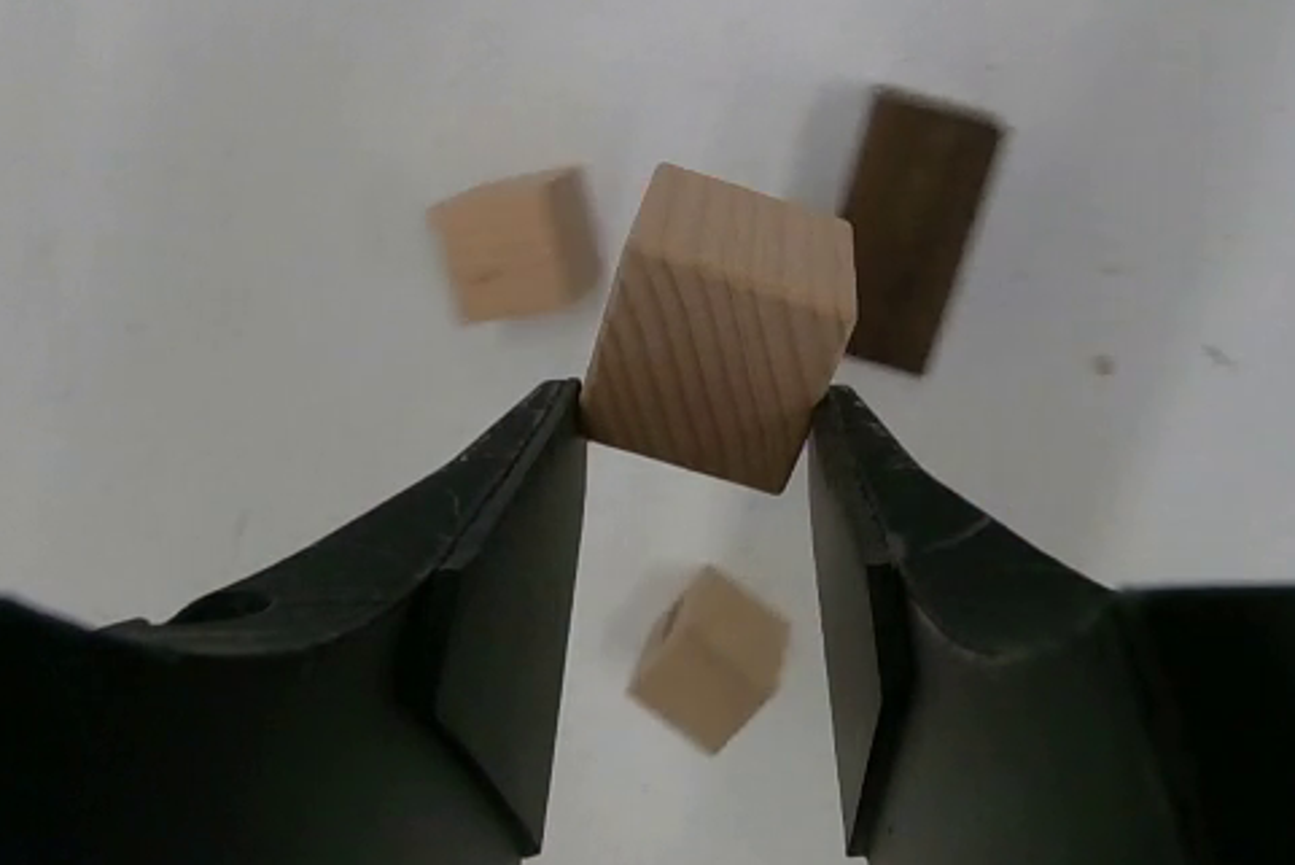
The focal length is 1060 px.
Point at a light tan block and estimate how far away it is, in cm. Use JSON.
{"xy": [730, 316], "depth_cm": 12.8}
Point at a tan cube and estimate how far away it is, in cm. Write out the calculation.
Location: (515, 235)
Endpoints: (446, 263), (593, 231)
Size in pixels = √((593 - 446)² + (263 - 231)²) = 150 px
True size ≈ 3.7 cm
Depth = focal length × true size / size in pixels = 1060 × 3.7 / 150 = 26.1 cm
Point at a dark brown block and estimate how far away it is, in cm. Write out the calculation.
Location: (927, 154)
Endpoints: (867, 360), (942, 104)
Size in pixels = √((942 - 867)² + (360 - 104)²) = 267 px
True size ≈ 5.9 cm
Depth = focal length × true size / size in pixels = 1060 × 5.9 / 267 = 23.4 cm
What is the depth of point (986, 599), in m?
0.074
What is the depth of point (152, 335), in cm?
30.1
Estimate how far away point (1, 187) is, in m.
0.296
